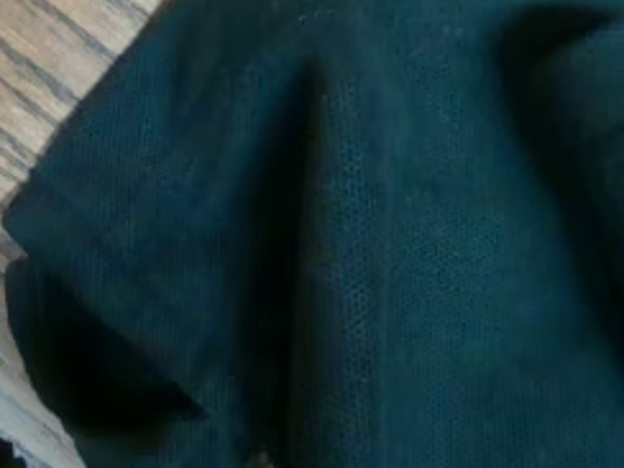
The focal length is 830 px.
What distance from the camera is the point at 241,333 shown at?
0.13 meters

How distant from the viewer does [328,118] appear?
12.9 centimetres

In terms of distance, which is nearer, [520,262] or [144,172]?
[144,172]

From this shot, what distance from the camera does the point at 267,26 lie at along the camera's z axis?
12.7 centimetres

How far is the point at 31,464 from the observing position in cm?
12.7

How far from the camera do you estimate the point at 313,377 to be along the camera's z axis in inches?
5.21

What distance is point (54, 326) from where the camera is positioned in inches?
4.93

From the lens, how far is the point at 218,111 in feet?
0.41

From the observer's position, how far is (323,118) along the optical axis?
129mm

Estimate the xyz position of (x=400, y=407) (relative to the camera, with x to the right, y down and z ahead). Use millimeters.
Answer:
(13, 28, 140)

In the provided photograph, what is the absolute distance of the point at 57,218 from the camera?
0.12m

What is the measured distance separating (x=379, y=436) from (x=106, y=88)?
70 millimetres

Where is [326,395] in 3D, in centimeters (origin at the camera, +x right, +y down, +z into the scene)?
(0.1, 2.5, 13.3)

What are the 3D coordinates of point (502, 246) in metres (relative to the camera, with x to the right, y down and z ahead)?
(0.030, 0.002, 0.144)

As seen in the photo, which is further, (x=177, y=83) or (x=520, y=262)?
(x=520, y=262)

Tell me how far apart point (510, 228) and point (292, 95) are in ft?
0.14

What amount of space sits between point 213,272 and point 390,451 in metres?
0.04

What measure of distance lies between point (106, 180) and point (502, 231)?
2.55 inches

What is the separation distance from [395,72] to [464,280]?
0.116 feet
